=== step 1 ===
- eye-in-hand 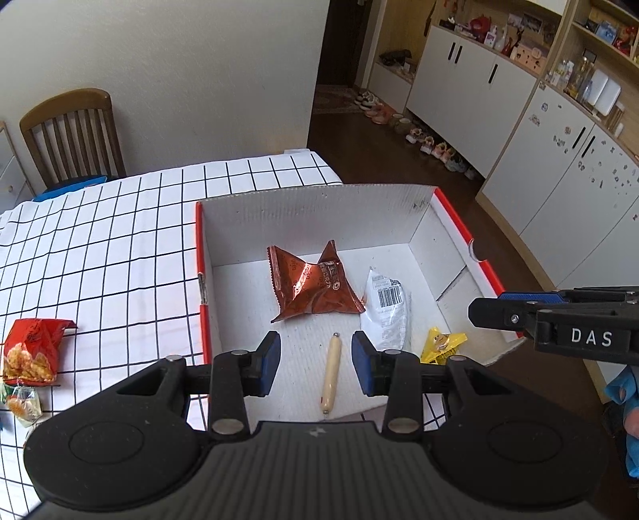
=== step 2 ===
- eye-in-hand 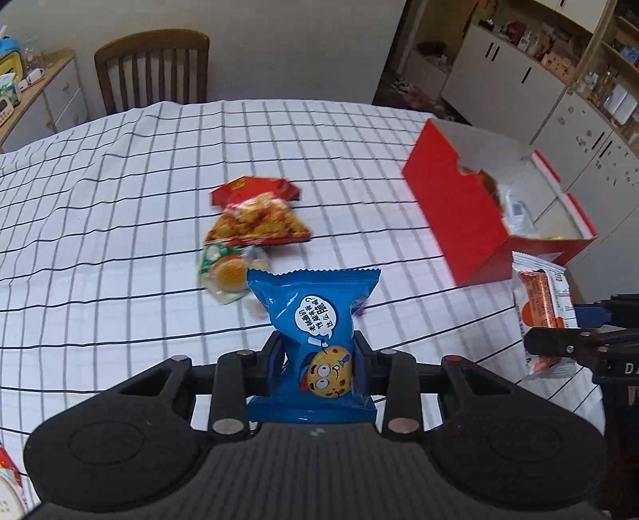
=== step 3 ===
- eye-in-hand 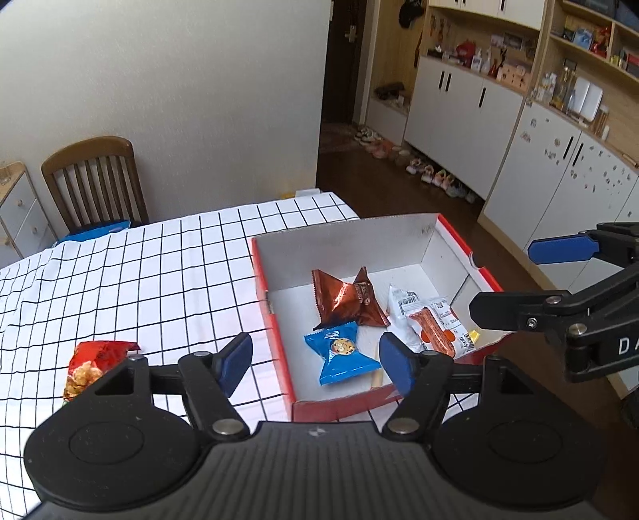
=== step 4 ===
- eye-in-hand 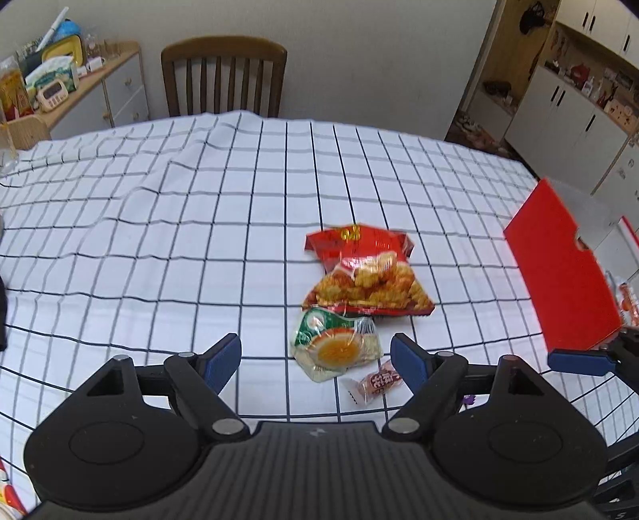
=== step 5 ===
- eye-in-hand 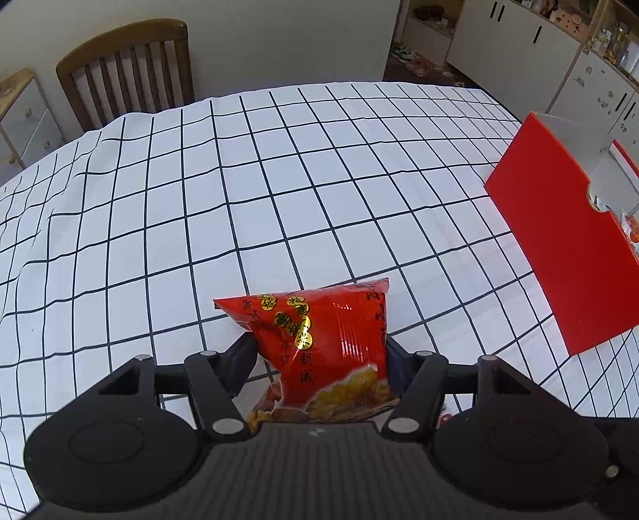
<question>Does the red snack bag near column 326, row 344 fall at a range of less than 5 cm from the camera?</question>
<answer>no</answer>
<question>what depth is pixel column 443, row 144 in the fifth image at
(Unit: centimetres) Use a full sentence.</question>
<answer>The range from the camera to pixel column 443, row 144 in the fifth image is 31.5 cm.</answer>
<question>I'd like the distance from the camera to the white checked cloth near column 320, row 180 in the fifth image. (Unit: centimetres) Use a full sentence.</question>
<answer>The depth of the white checked cloth near column 320, row 180 in the fifth image is 26.4 cm.</answer>
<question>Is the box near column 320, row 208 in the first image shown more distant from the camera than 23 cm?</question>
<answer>yes</answer>
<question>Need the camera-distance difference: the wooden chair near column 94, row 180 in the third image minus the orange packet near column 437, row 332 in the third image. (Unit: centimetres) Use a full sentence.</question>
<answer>The range offset of the wooden chair near column 94, row 180 in the third image beyond the orange packet near column 437, row 332 in the third image is 58.3 cm.</answer>
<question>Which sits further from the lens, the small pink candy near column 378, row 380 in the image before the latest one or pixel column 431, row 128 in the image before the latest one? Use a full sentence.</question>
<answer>Between pixel column 431, row 128 in the image before the latest one and the small pink candy near column 378, row 380 in the image before the latest one, the object deeper in the scene is pixel column 431, row 128 in the image before the latest one.</answer>
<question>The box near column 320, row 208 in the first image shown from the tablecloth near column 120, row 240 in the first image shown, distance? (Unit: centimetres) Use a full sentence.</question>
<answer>The vector from the box near column 320, row 208 in the first image shown to the tablecloth near column 120, row 240 in the first image shown has a length of 28.4 cm.</answer>
